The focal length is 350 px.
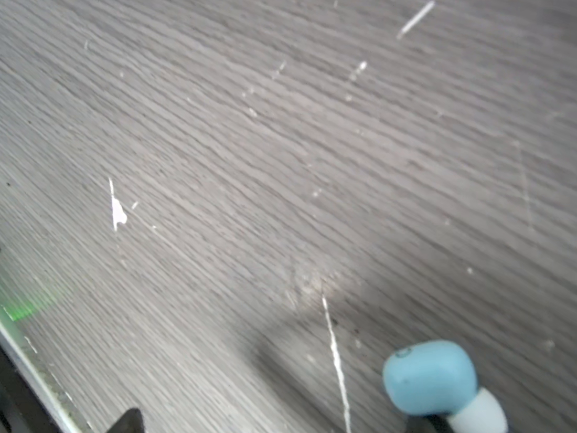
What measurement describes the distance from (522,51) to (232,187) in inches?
3.40

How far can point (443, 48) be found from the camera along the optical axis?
89mm

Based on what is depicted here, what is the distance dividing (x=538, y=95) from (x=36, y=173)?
207 millimetres

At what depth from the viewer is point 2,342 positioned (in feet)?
0.65

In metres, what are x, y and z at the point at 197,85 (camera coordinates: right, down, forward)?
(-0.033, -0.044, 0.126)

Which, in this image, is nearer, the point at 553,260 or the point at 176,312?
the point at 553,260

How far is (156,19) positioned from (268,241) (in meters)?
0.09

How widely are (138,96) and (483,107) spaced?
12.1 cm

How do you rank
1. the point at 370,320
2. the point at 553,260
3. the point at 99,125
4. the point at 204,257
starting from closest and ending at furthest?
1. the point at 553,260
2. the point at 370,320
3. the point at 204,257
4. the point at 99,125

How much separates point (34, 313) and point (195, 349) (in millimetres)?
113

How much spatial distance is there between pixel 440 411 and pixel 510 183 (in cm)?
5.5

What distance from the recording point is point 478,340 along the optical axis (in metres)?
0.09

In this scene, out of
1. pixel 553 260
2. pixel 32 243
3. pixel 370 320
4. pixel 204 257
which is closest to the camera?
pixel 553 260

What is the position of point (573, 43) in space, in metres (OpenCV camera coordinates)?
(0.061, -0.035, 0.078)

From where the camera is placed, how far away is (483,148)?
0.09m

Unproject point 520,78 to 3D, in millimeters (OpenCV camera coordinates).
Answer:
(53, -30, 83)

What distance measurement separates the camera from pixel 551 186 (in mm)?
81

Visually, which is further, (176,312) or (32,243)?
(32,243)

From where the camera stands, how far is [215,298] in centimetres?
12.7

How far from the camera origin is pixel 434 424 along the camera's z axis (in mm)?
88

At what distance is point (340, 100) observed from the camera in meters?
0.10

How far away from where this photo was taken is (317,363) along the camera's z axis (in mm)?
110
